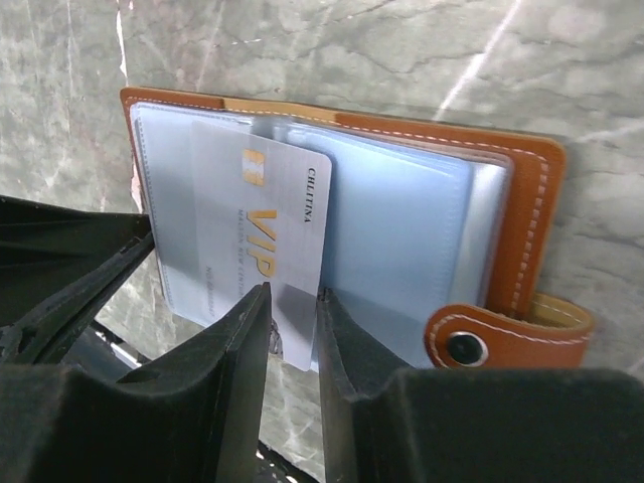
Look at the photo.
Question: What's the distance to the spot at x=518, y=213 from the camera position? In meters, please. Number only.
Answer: 0.106

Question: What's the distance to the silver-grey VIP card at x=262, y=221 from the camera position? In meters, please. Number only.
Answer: 0.146

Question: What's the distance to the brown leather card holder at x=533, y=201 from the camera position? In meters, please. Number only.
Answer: 0.103

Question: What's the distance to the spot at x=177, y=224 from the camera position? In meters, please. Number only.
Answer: 0.170

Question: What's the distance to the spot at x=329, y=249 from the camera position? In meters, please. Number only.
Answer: 0.138

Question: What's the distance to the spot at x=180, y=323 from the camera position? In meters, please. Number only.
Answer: 0.225

